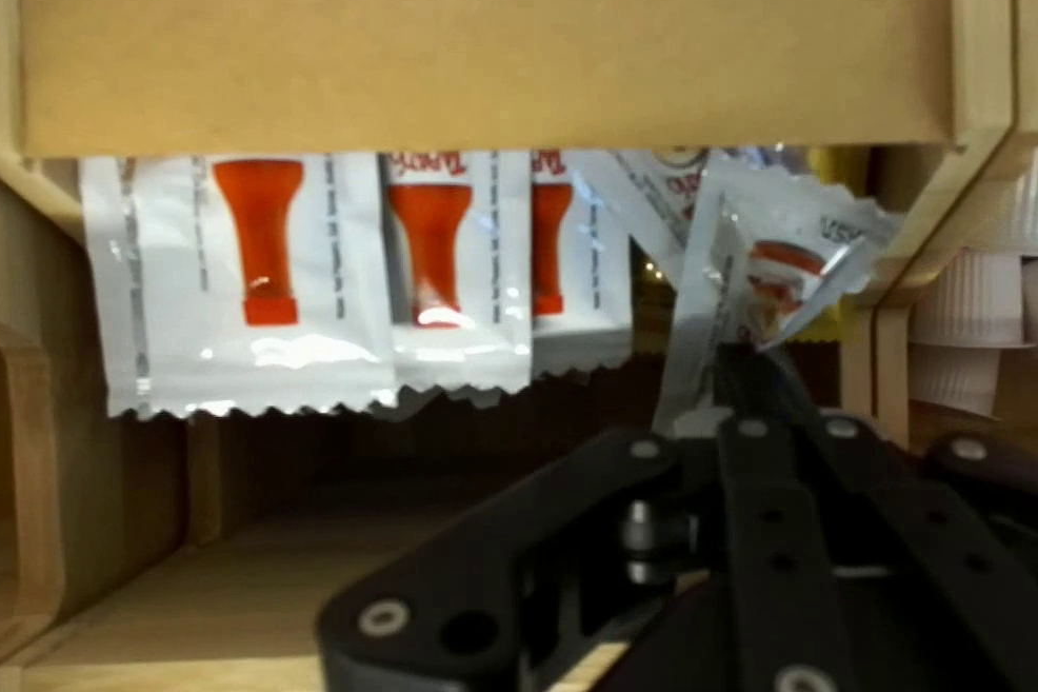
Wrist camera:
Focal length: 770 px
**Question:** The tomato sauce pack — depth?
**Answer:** 14.4 centimeters.

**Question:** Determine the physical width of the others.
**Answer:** 5.1 centimeters.

